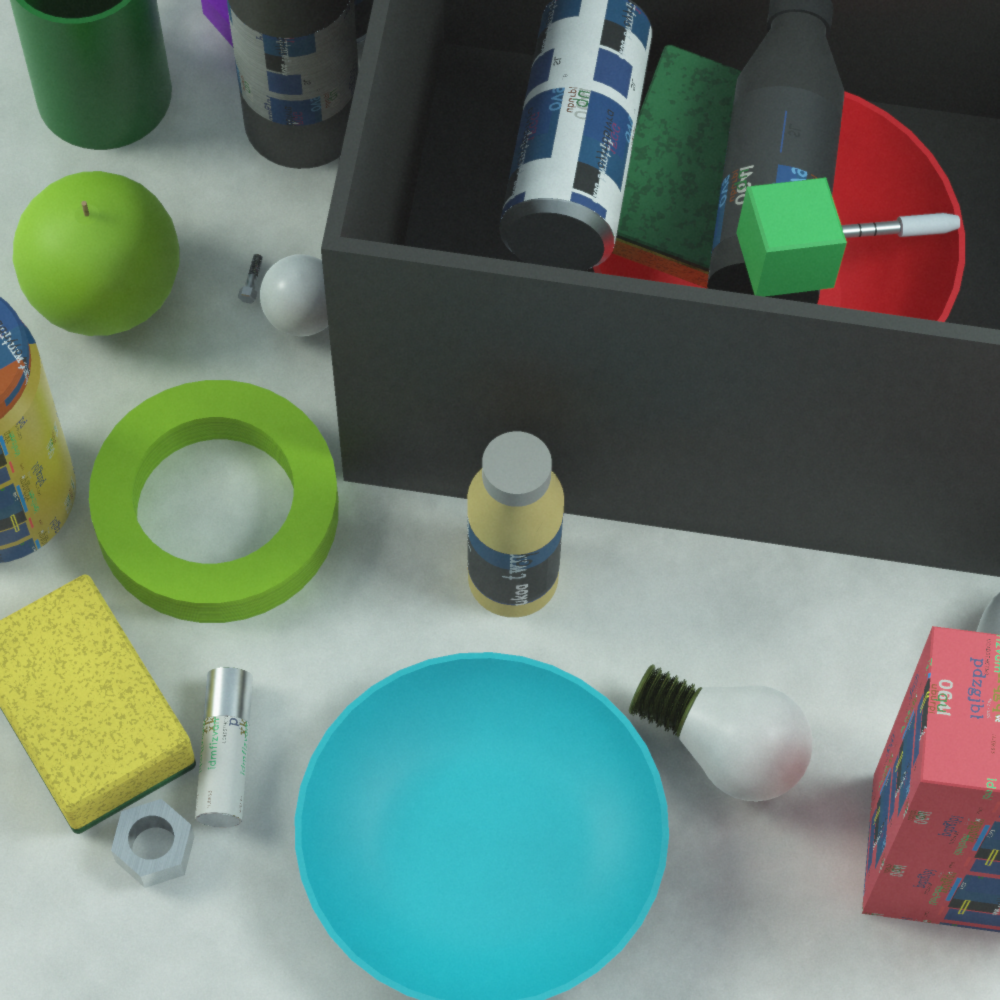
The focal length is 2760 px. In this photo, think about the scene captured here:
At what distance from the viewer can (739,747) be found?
3.990 ft

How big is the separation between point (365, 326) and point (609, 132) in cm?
16.4

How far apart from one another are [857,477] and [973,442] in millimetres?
66

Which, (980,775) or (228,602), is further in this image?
(228,602)

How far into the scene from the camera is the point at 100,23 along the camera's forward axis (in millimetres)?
1304

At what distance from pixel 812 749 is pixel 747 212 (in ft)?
0.793

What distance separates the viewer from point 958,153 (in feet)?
4.594

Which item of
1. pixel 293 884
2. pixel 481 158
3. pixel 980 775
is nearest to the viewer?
pixel 980 775

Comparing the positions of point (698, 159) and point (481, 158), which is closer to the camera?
point (698, 159)

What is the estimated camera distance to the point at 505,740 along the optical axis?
1.261m

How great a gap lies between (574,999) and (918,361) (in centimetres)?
32.1

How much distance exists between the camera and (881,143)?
1.350 metres

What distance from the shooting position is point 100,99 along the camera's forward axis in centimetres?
135.9

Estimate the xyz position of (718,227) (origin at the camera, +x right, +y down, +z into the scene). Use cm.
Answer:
(9.8, -12.2, 124.1)

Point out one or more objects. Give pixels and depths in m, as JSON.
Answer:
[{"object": "nut", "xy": [145, 821], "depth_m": 1.238}, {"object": "plug", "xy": [905, 226], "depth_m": 1.303}]

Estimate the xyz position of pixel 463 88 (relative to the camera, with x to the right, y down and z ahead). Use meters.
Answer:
(-0.019, -0.211, 1.414)

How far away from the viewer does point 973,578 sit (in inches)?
51.34

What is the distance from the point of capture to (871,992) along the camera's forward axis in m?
1.219
